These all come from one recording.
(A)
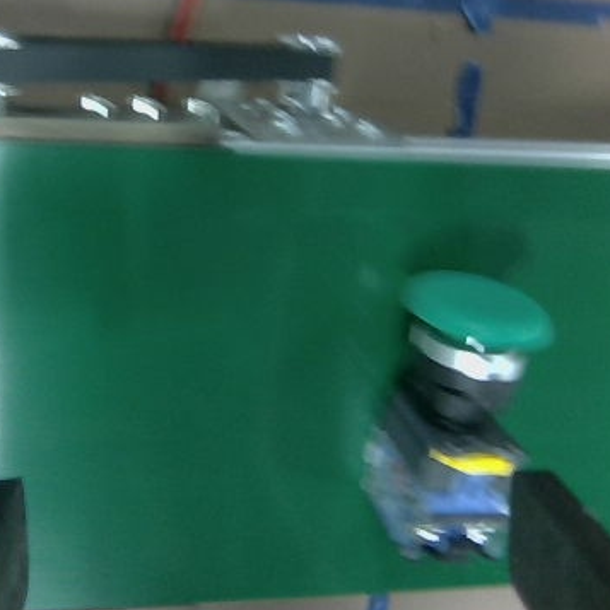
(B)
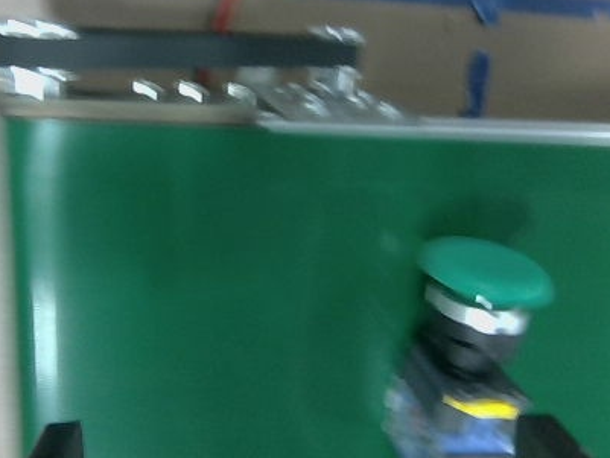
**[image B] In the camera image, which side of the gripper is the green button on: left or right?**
Right

